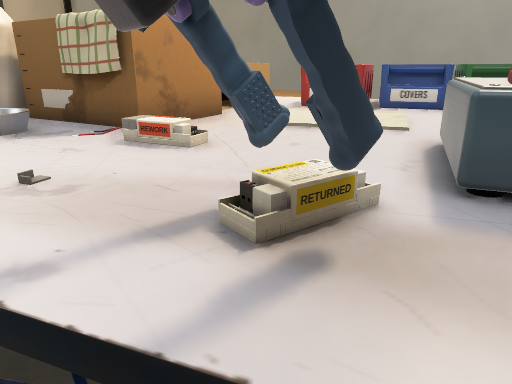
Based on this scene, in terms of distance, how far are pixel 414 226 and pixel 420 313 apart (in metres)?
0.080

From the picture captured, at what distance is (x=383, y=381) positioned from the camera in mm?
103

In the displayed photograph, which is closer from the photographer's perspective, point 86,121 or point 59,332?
point 59,332

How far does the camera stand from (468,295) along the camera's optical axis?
14.2cm

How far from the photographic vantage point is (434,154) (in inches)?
14.48

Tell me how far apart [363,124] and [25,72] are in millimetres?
635

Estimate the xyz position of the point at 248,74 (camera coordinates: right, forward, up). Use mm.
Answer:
(-4, 216, 67)

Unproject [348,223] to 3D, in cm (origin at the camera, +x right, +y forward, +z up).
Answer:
(5.1, 20.7, -1.7)

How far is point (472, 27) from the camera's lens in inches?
99.26

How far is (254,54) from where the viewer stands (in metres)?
3.117

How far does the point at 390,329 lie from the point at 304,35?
0.106 metres

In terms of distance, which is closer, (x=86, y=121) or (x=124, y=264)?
(x=124, y=264)

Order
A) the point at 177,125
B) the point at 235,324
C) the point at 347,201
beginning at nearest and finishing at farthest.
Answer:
the point at 235,324 → the point at 347,201 → the point at 177,125

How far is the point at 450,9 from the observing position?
2537 mm

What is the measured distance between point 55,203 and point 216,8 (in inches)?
128.43

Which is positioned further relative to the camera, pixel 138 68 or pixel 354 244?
pixel 138 68

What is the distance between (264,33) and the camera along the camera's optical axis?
3.037 metres

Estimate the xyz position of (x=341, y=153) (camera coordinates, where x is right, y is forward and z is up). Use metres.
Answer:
(0.039, 0.175, 0.018)

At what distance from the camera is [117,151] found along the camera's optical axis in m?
0.387

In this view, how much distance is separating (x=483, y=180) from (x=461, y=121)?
44 mm

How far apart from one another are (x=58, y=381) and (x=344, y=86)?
1.234m

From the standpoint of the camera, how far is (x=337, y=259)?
16.9 cm

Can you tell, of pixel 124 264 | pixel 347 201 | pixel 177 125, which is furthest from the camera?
pixel 177 125
